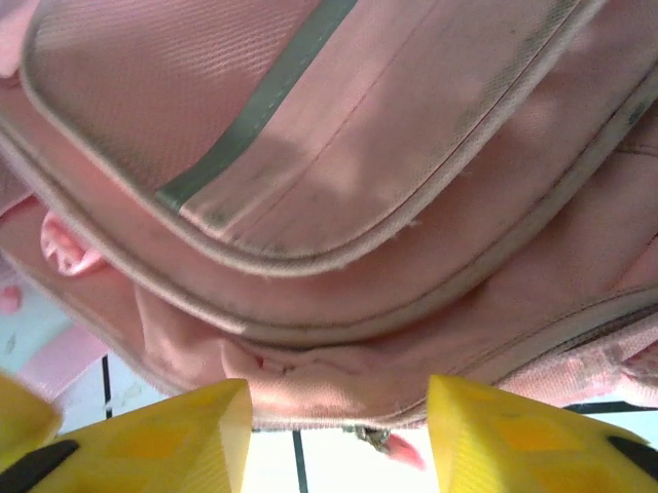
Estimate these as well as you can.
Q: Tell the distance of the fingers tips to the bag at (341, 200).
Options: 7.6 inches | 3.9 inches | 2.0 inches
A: 2.0 inches
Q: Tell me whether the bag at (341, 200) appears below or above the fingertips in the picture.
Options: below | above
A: above
